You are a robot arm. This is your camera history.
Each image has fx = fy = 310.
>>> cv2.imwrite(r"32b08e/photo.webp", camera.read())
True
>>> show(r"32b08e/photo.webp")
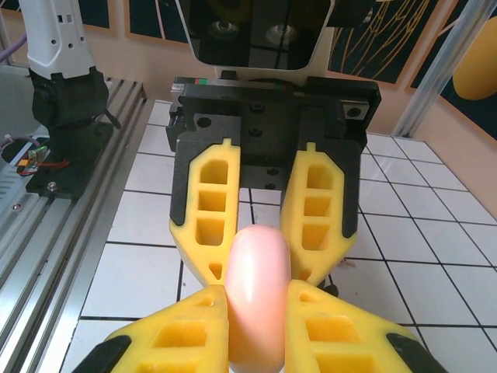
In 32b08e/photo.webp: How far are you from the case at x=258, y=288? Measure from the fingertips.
1.3 centimetres

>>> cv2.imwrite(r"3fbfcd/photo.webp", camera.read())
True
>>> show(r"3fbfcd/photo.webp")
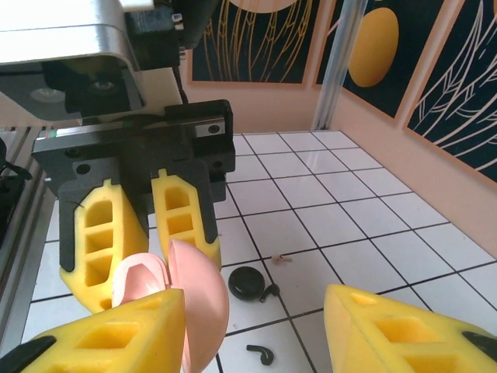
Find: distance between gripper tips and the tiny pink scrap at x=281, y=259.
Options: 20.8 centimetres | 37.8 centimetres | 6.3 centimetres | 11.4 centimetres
37.8 centimetres

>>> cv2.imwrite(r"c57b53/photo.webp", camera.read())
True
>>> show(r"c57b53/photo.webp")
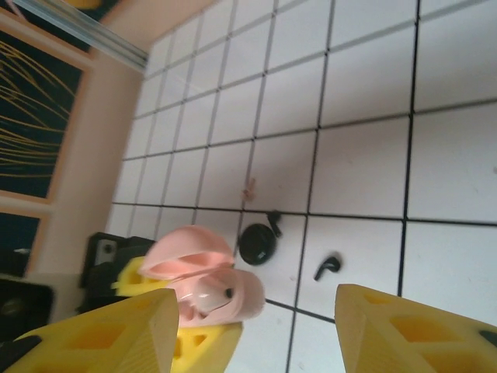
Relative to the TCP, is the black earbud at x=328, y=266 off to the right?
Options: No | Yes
Yes

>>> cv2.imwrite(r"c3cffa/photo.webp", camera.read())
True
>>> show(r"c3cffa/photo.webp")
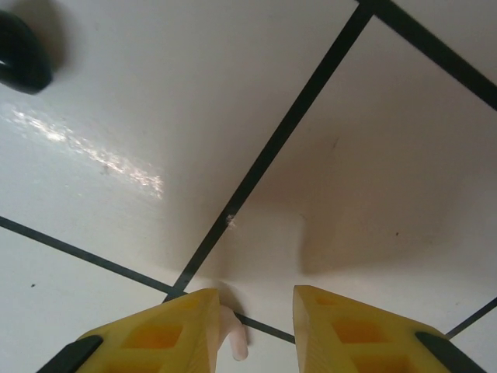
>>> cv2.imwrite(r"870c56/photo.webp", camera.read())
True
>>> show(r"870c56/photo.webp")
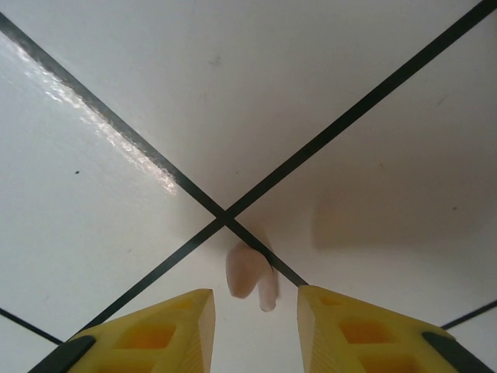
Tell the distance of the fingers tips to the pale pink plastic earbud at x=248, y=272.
1.1 centimetres

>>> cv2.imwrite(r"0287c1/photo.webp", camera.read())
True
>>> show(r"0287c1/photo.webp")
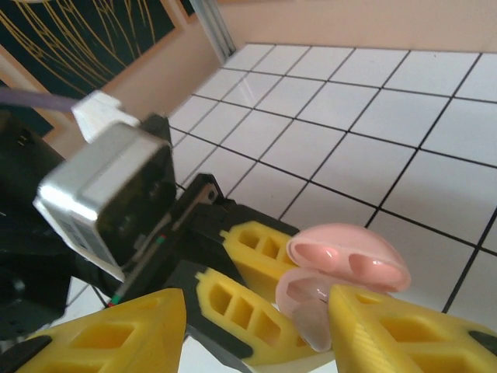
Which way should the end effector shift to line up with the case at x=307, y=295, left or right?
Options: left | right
right

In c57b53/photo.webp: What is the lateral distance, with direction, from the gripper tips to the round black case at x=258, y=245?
right by 0.8 centimetres

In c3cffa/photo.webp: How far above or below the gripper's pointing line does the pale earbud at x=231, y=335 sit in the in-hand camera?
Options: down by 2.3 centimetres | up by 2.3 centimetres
down by 2.3 centimetres

